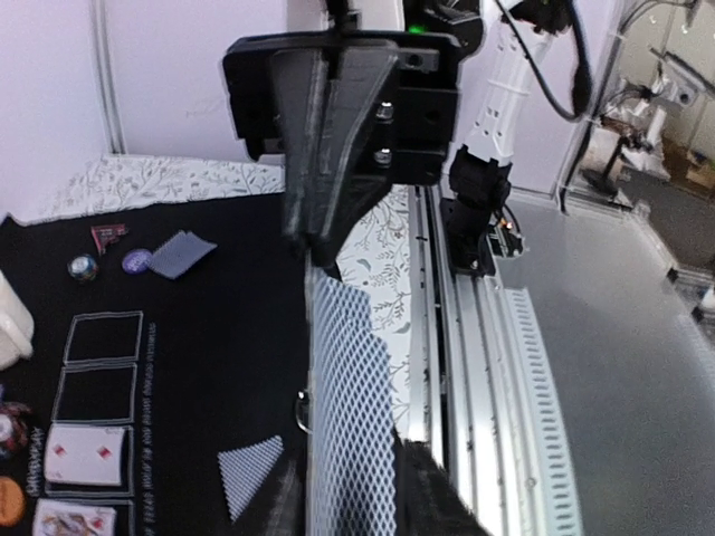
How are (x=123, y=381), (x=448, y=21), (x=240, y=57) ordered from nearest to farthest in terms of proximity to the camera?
(x=240, y=57) < (x=448, y=21) < (x=123, y=381)

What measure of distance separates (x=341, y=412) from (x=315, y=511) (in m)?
0.032

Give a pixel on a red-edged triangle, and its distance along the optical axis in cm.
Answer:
[108,235], 50.7 cm

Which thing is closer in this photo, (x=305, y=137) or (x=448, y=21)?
(x=305, y=137)

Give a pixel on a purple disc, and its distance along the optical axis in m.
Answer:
(136, 262), 0.470 m

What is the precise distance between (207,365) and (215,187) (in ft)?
1.248

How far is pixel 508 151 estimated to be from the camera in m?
0.470

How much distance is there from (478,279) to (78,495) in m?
0.544

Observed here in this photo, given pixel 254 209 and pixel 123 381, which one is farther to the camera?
pixel 254 209

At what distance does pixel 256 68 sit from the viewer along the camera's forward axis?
0.134m

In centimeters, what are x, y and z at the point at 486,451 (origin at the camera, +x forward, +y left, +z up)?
(32.5, -12.8, -18.3)

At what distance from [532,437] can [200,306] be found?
40.1 cm

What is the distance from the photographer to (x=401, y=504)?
6.4 cm

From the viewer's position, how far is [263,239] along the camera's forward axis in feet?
1.778

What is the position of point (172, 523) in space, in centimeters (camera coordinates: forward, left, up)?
(24.2, 15.2, -21.7)

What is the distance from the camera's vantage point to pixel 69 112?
59.2 centimetres

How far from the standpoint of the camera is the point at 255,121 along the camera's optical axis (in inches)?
6.45

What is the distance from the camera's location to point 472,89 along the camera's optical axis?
0.653 m

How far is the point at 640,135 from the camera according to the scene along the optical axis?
2.681 ft
